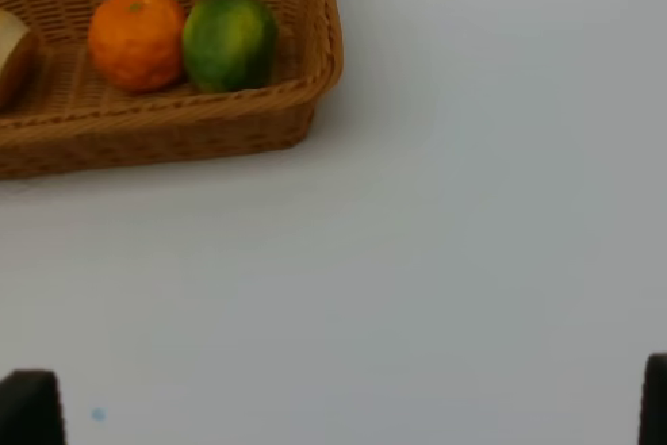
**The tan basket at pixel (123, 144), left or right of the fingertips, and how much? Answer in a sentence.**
To be in line with the tan basket, the fingertips should slide 13.4 centimetres left.

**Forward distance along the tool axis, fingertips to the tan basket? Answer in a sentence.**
The forward distance from the fingertips along the gripper's pointing direction to the tan basket is 40.9 centimetres.

